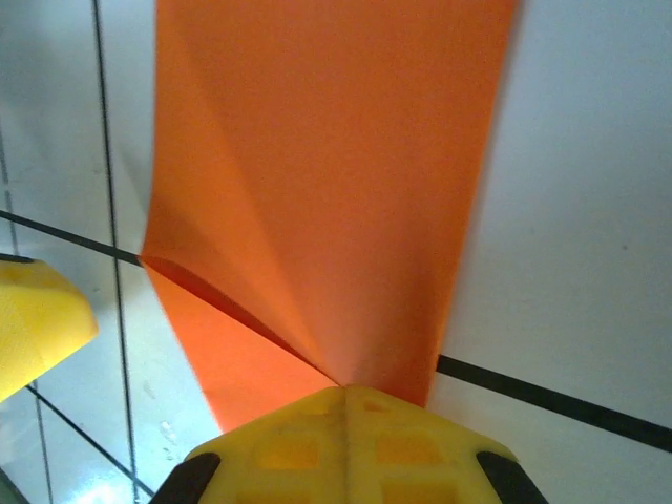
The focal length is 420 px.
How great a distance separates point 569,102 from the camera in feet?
0.208

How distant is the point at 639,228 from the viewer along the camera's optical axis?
2.41 inches

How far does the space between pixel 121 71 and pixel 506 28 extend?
0.117 metres

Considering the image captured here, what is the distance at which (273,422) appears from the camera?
0.241ft

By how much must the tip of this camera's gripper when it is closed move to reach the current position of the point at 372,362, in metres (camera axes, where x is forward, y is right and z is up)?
(0.000, 0.006, 0.011)

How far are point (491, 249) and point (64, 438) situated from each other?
0.243 m

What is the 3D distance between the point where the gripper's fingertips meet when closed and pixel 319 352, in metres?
0.015

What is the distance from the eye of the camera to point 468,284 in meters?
0.078

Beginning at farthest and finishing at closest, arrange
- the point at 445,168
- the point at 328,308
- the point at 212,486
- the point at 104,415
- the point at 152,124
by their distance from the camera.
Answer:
1. the point at 104,415
2. the point at 152,124
3. the point at 328,308
4. the point at 445,168
5. the point at 212,486

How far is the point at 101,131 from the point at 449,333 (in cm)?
13.4

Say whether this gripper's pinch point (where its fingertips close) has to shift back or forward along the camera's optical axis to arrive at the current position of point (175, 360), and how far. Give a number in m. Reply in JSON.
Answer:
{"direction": "forward", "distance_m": 0.048}

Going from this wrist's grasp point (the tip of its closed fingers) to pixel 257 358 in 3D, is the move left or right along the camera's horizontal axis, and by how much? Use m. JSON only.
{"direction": "left", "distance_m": 0.024}

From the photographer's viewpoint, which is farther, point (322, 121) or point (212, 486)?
point (322, 121)

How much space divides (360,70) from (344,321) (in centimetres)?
5.4

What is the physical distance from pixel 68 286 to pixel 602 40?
14.8 centimetres

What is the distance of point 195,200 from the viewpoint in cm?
11.9

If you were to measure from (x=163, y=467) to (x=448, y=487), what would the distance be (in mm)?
141

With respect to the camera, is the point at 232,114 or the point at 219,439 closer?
the point at 219,439

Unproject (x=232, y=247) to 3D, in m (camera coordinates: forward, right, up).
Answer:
(0.113, -0.028, 0.003)

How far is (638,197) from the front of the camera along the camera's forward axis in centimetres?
6.1

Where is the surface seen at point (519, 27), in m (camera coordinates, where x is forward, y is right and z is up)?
(0.066, 0.029, 0.036)

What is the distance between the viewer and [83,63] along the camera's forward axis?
0.142 metres

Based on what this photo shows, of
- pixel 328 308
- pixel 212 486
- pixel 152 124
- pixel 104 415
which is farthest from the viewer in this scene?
pixel 104 415

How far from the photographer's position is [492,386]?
7.9 cm

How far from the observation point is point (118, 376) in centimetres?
16.8

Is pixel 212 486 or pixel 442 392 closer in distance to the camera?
pixel 212 486

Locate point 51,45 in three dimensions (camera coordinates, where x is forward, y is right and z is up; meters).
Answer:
(0.152, -0.105, 0.078)
